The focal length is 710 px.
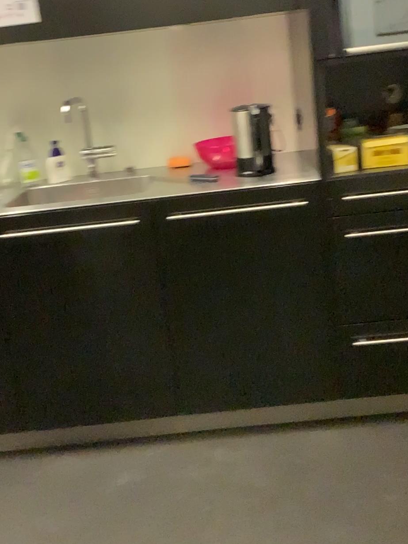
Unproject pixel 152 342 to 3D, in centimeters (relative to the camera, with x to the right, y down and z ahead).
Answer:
(-17, 24, 245)

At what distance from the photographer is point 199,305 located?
94.6 inches

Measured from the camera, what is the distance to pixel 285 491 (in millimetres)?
2236

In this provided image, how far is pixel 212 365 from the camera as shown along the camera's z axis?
8.12 feet

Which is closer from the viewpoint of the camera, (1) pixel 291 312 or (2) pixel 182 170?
(1) pixel 291 312

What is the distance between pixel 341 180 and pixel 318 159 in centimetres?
15

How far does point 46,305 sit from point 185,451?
2.29 feet

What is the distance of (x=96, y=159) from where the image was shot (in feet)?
9.31

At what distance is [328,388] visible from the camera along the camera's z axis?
252 cm

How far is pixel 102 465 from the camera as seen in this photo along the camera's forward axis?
249 cm

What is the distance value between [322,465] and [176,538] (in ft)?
1.79

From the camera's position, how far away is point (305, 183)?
2279 millimetres

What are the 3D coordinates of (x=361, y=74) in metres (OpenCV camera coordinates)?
(0.60, -0.76, 2.65)

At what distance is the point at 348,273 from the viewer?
236 centimetres

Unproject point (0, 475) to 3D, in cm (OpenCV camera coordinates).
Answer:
(-69, 69, 249)

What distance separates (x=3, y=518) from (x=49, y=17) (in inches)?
64.3

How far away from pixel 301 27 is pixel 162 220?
2.67 ft

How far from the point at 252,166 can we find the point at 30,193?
80 cm

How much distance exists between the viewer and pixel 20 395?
8.26 feet
